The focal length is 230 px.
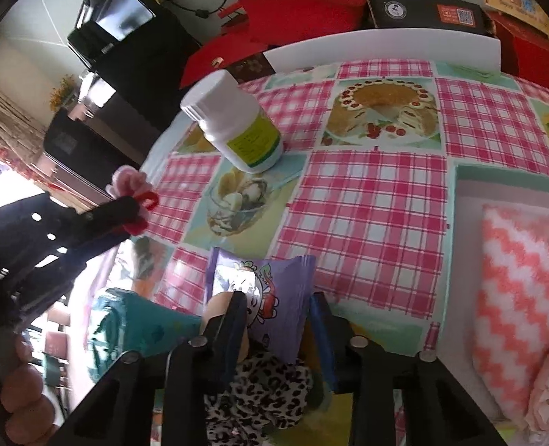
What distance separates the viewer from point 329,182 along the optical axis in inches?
7.23

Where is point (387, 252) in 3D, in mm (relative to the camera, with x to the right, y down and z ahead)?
(71, 18, 135)

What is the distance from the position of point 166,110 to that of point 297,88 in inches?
18.67

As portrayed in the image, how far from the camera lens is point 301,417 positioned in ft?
0.352

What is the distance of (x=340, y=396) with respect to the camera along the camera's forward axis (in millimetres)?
105

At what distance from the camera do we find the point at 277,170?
220mm

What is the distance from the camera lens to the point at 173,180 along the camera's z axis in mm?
308

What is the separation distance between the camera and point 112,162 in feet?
1.802

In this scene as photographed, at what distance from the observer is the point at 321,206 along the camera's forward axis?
0.576ft

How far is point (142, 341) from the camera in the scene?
102 mm

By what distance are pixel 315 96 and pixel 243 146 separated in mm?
123

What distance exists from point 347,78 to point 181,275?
0.958 feet

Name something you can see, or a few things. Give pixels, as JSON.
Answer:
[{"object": "purple wipes pack", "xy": [264, 295]}]

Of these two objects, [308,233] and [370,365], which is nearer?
[370,365]

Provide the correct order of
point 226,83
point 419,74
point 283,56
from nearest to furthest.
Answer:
point 226,83
point 419,74
point 283,56

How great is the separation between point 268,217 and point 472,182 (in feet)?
0.525

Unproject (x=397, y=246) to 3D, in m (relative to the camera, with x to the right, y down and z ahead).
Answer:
(0.078, 0.014, 0.133)

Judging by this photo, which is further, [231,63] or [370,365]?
[231,63]
